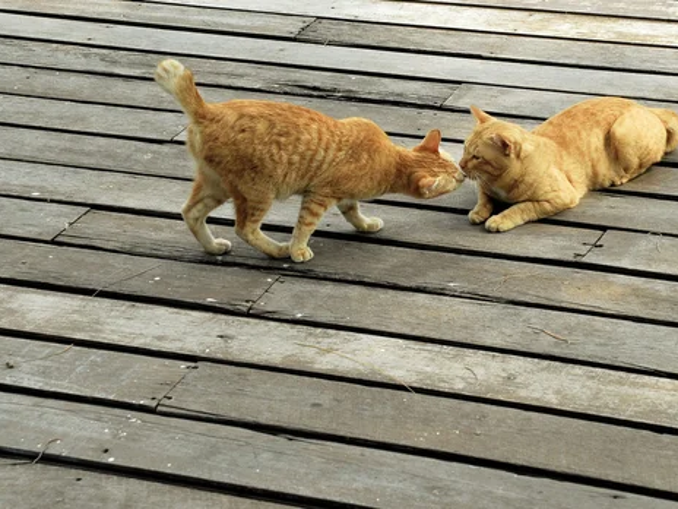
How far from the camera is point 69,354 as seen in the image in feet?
9.45

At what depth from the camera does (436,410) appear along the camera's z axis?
8.62 feet

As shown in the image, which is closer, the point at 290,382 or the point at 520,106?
the point at 290,382

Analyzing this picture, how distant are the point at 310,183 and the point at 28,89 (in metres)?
1.53

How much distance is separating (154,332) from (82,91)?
5.45ft

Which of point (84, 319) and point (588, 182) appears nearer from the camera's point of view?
point (84, 319)

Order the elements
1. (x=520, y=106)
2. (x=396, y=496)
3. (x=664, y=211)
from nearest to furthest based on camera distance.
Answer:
1. (x=396, y=496)
2. (x=664, y=211)
3. (x=520, y=106)

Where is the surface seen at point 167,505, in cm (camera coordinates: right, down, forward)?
(-32, 47, 237)

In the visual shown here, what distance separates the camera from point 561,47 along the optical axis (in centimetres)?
458

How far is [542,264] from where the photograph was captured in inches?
128

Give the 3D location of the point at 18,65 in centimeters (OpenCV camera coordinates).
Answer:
(-116, -69, 459)

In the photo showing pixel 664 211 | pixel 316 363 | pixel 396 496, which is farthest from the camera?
pixel 664 211

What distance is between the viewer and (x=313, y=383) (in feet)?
8.98

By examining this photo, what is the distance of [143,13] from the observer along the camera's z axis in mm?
5043

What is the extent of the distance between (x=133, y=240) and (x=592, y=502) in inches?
62.0

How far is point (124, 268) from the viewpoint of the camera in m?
3.27

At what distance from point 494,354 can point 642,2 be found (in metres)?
2.59

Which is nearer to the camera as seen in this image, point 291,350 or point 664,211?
point 291,350

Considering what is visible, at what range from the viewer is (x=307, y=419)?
261 centimetres

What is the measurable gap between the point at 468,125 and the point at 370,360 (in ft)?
4.73

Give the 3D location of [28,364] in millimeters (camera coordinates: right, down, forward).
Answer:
(-698, 248, 2845)

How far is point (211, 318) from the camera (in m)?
3.03

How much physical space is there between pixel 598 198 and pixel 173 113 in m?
1.46
